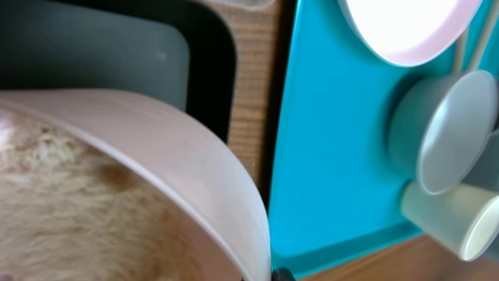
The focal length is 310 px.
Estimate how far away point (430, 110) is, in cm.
25.6
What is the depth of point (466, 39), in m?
0.311
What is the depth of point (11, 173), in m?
0.106
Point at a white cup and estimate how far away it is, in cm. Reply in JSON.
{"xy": [460, 216], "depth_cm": 30.3}
